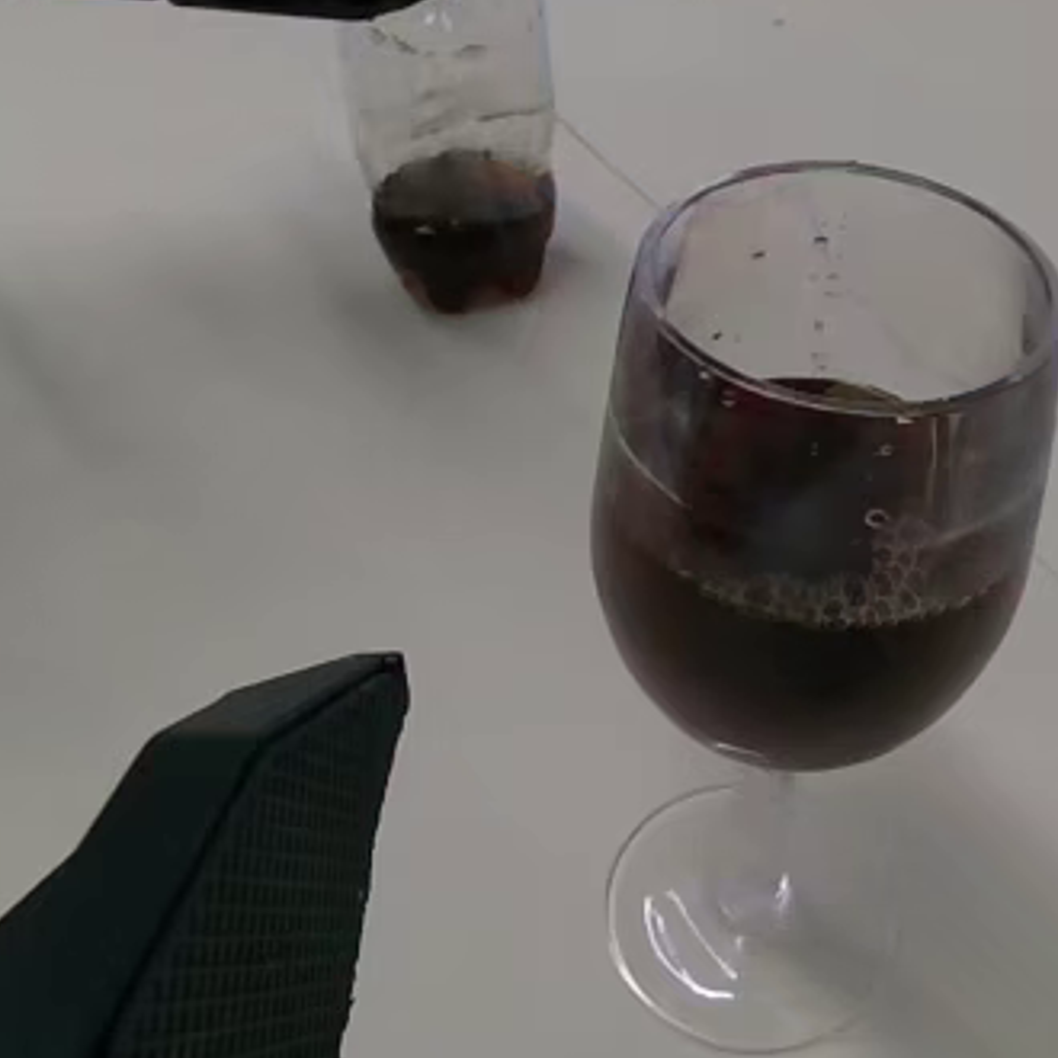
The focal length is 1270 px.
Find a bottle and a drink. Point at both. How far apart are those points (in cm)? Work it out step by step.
Bottle: at (450, 88), depth ≈ 40.0 cm
Drink: at (466, 219), depth ≈ 42.8 cm
Difference across the image ≈ 3.4 cm
Depth difference = 42.8 - 40.0 = 2.8 cm
Distance = sqrt(difference across the image^2 + depth difference^2) = sqrt(3.4^2 + 2.8^2) = 4.4 cm
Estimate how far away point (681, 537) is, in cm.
18.3
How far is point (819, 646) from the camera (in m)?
0.184
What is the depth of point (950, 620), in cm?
18.8
